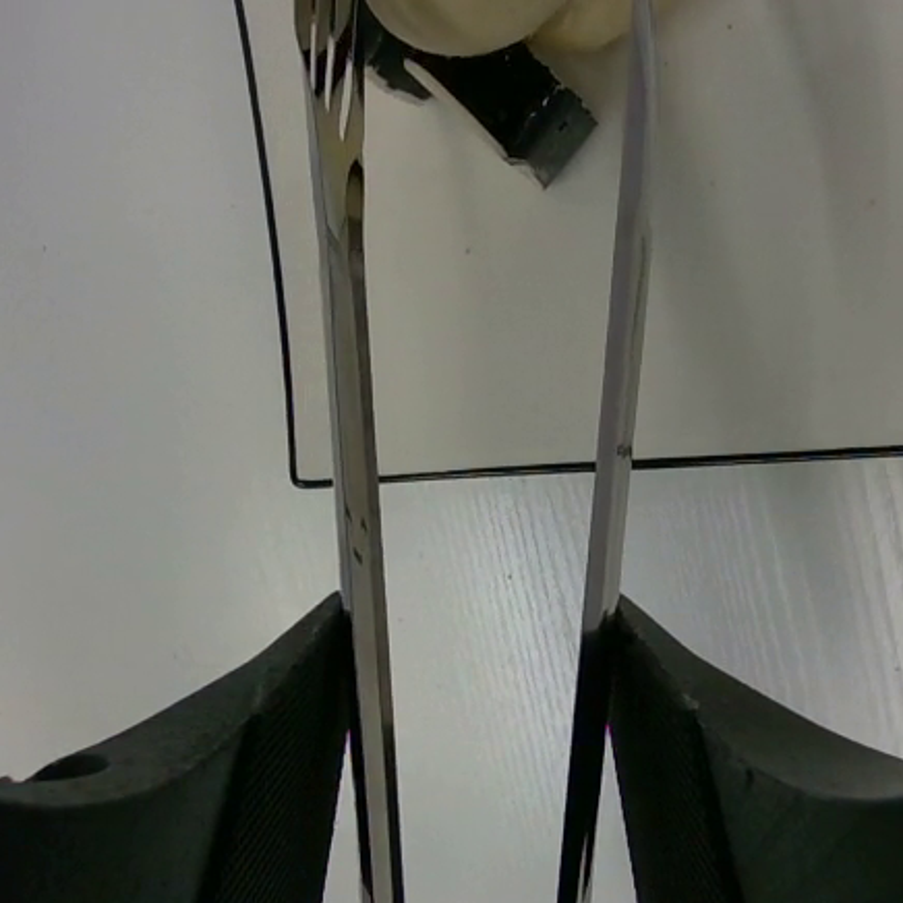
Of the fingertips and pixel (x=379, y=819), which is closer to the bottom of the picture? pixel (x=379, y=819)
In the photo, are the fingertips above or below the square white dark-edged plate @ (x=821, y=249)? below
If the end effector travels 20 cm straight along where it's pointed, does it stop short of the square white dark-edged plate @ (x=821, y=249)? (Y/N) N
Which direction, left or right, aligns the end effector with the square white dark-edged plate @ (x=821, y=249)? right
